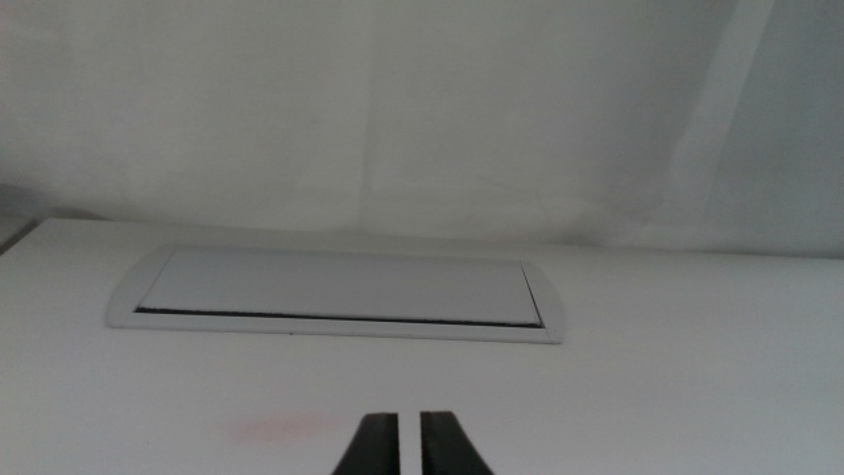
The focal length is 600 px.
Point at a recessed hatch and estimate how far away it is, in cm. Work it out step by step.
Pixel: (198, 288)
Endpoints: (120, 285), (559, 301)
Apparent size = sqrt((559 - 120)**2 + (301 - 285)**2) = 439 px
Actual size ~ 34.3 cm
Depth = focal length * actual size / apparent size = 600 * 34.3 / 439 = 46.9 cm
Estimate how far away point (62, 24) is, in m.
0.47
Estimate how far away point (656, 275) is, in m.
0.55
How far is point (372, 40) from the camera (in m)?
0.47
